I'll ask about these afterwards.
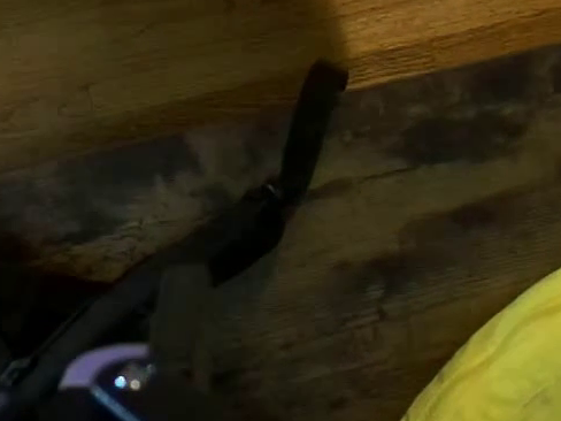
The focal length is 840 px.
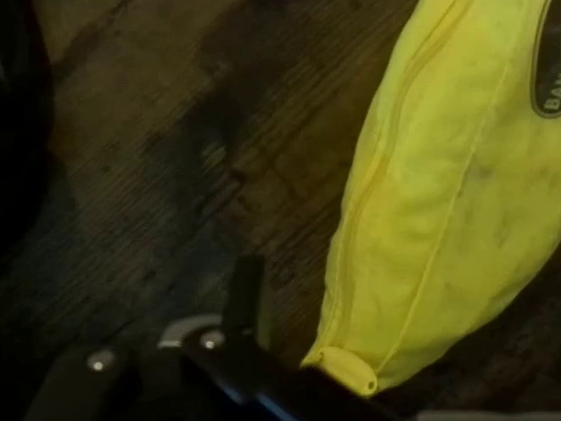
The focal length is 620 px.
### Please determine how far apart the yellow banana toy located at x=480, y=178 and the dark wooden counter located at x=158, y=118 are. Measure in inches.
5.1 inches.

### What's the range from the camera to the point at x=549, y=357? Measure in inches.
10.9 inches.

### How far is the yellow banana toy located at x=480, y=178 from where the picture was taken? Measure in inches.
8.1 inches.

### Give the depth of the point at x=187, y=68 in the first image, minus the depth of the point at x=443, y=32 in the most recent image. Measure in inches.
40.3 inches.

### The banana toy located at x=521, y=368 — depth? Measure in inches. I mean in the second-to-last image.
17.2 inches.

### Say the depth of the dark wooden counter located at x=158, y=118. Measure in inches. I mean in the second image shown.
10.1 inches.

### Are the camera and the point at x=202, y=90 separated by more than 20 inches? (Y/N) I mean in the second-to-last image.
Y.

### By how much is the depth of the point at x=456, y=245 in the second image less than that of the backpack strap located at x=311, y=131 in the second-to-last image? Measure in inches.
10.2 inches.

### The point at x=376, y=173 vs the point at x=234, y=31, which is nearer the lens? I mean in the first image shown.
The point at x=376, y=173.

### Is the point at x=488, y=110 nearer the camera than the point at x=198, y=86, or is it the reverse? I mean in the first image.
The point at x=488, y=110.

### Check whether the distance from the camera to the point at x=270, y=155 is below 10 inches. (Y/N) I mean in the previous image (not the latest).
N.

